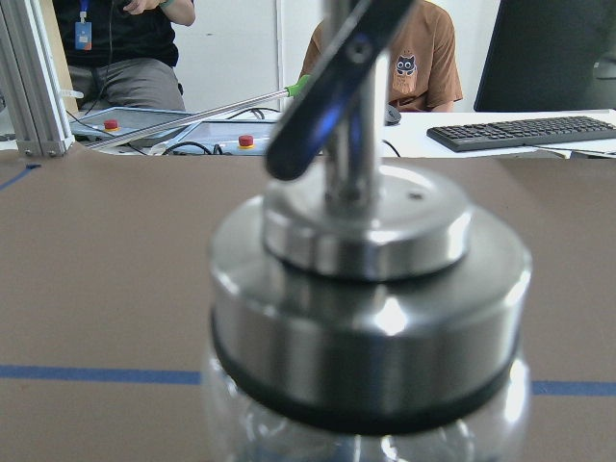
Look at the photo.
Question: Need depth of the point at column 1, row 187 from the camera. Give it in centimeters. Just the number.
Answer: 52.3

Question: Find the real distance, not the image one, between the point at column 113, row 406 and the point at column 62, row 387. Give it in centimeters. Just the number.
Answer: 3.7

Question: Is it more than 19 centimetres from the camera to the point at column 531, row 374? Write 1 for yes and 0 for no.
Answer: 1

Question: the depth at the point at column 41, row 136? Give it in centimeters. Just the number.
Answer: 58.5

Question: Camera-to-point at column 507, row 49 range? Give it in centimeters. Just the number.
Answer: 63.7

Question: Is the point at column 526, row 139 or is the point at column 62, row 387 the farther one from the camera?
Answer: point at column 526, row 139

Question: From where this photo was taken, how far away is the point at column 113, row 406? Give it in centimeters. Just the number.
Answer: 24.5

